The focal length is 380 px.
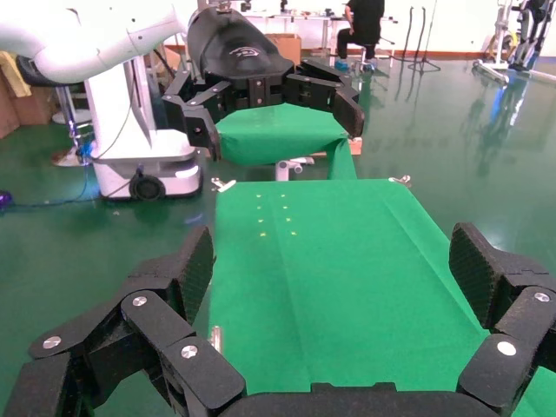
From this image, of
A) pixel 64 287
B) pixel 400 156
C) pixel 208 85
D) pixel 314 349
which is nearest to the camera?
pixel 208 85

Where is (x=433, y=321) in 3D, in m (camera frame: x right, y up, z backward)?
(0.304, -0.221, -0.716)

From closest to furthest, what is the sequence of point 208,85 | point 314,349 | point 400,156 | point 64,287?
point 208,85, point 314,349, point 64,287, point 400,156

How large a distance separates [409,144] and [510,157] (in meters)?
0.710

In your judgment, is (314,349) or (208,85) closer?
(208,85)

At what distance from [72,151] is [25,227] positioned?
94.1 centimetres

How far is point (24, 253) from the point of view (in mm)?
1837

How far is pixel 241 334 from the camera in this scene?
720mm

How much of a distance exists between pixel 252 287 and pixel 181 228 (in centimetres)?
119.5

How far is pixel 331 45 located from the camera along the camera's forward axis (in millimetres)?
4922

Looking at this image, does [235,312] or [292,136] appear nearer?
[235,312]

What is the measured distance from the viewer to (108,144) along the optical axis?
2.095 meters

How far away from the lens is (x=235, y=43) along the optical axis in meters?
0.337

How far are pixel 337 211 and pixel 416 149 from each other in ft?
6.332

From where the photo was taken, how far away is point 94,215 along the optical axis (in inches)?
81.84

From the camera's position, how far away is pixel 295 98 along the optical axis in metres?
0.334

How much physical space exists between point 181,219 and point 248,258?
1188 mm

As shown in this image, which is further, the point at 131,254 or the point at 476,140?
the point at 476,140

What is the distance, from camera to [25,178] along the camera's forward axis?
2.475 metres

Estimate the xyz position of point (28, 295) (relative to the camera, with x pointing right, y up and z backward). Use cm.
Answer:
(-100.4, -35.4, -159.8)

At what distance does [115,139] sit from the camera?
209.0cm

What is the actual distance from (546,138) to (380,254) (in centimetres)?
277.7

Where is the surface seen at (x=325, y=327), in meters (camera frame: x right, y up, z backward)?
(0.092, -0.230, -0.725)
